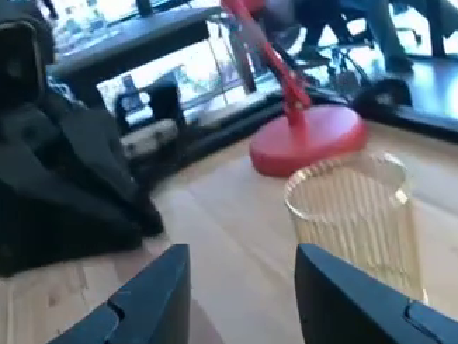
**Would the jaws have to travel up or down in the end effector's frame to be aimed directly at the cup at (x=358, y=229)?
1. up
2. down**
2

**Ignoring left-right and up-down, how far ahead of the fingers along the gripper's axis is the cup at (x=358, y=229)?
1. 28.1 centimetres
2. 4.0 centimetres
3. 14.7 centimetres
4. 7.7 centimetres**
3

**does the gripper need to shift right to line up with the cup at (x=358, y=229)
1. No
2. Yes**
2

